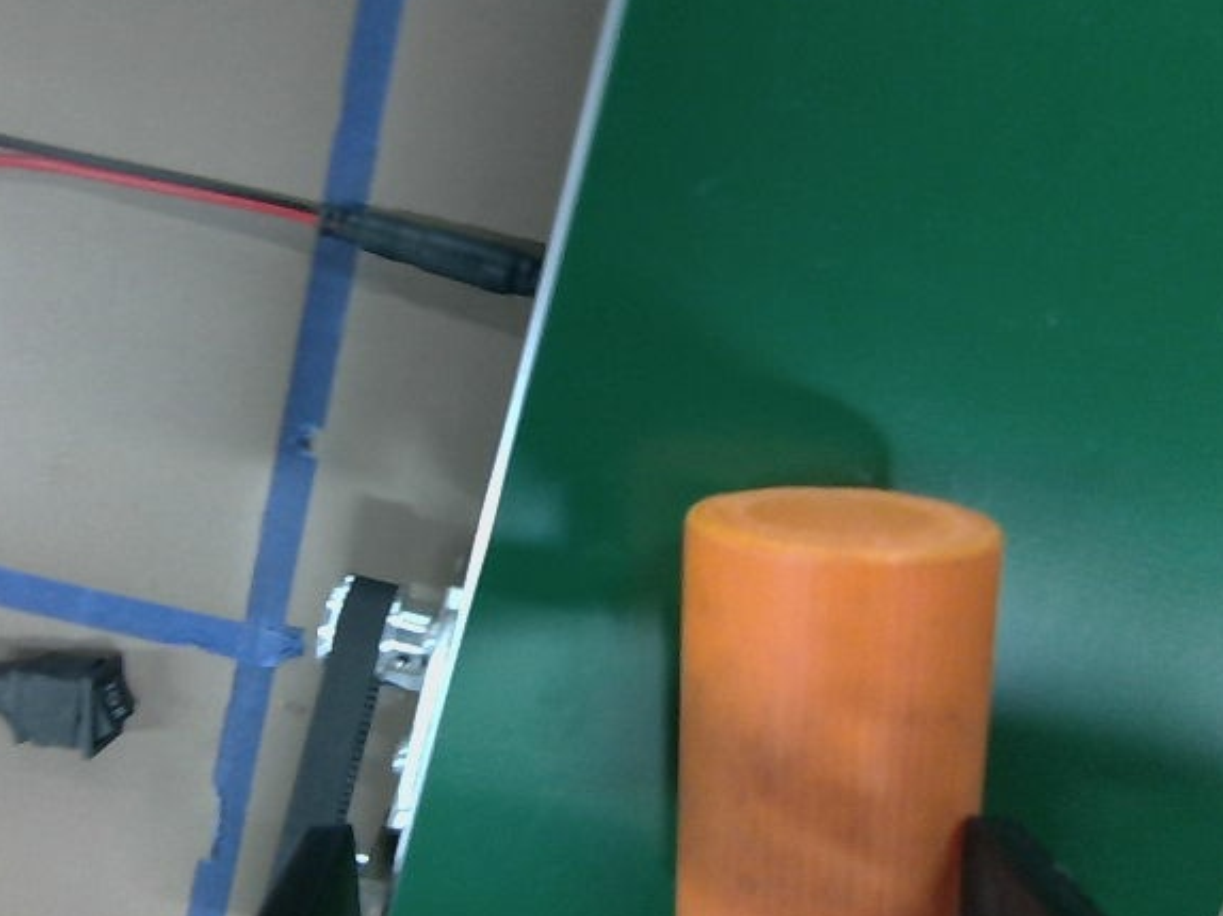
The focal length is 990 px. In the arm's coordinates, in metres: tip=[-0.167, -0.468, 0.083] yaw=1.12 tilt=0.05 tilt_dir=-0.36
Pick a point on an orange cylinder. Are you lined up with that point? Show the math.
Orange cylinder: at (836, 603)
Going straight down, the gripper lands at: (645, 800)
Offset right in the image ≈ 0.024 m
Offset up in the image ≈ 0.046 m
Image right, in the arm's axes = (cos(yaw), sin(yaw)) = (cos(1.12), sin(1.12)) = (0.436, 0.900)
Image up, in the arm's axes = (-sin(yaw), cos(yaw)) = (-0.900, 0.436)
Move = offset right · image right + offset up · image up = 0.024 · (0.436, 0.900) + 0.046 · (-0.900, 0.436) = (-0.031, 0.042) m
New position = tip + move = (-0.167, -0.468) + (-0.031, 0.042) = (-0.198, -0.426) m
Length of the move = √((-0.031)² + 0.042²) = 0.052 m
Lined up (within 0.02 m)? 0.052 ≥ 0.02, so no
